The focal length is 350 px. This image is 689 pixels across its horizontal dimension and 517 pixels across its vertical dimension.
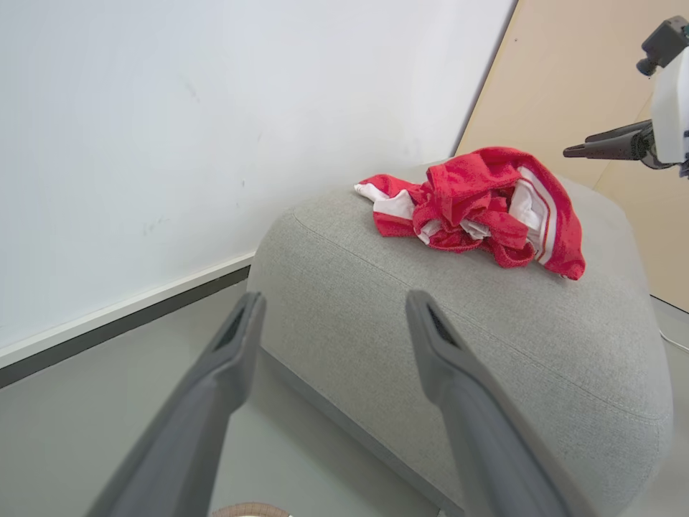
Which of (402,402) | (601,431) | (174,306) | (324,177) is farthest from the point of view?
(324,177)

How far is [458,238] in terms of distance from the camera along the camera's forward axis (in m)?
0.46

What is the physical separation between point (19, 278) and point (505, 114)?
1663 mm

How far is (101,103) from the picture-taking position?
43.7 cm

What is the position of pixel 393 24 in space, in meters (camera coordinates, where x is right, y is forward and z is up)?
(0.118, 0.855, 0.563)

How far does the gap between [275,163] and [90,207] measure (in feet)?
1.25

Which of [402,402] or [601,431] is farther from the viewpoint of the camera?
[402,402]

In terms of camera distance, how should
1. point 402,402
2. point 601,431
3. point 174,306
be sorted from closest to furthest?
point 601,431 → point 402,402 → point 174,306

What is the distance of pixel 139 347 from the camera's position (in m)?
0.62

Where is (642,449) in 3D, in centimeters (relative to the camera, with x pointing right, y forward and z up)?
(29.9, 33.8, -19.1)

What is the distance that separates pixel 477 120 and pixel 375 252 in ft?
4.48

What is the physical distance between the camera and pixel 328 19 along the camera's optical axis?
26.98 inches

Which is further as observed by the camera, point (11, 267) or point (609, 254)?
point (609, 254)

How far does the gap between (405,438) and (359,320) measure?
0.17 m

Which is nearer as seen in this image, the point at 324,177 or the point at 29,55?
the point at 29,55

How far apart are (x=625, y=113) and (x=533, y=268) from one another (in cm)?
126.6

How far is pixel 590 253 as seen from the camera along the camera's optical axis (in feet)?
1.77

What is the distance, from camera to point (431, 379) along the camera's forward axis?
0.09 metres

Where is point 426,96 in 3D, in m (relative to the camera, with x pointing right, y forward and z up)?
(0.272, 1.185, 0.538)

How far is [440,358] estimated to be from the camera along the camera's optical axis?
3.24 inches

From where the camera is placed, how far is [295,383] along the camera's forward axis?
22.09 inches

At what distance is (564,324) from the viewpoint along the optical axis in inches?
15.56

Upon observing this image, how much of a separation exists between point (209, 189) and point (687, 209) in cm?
166.8
